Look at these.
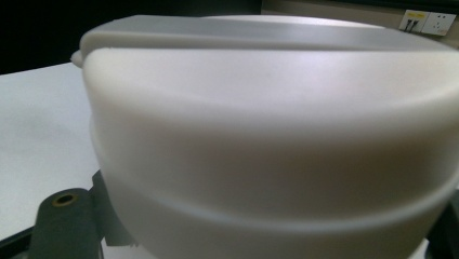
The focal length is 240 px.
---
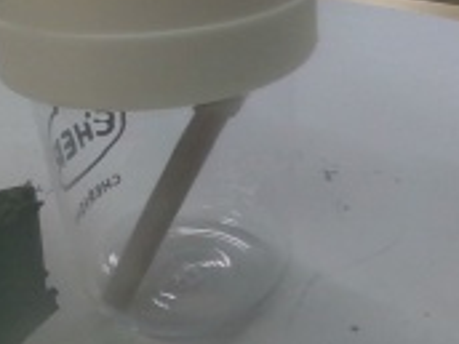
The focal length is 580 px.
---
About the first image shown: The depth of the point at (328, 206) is 58 mm.
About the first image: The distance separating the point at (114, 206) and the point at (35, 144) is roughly 182 mm.
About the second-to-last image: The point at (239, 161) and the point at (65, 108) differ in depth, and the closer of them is the point at (239, 161).
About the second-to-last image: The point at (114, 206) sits 71 mm from the camera.
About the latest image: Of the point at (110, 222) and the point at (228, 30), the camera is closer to the point at (228, 30).
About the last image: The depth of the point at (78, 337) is 185 mm.
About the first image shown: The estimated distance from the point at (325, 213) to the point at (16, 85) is 378 mm.
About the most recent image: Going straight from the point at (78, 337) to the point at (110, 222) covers 49 mm.
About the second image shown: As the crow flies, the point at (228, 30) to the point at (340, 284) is 110 mm.
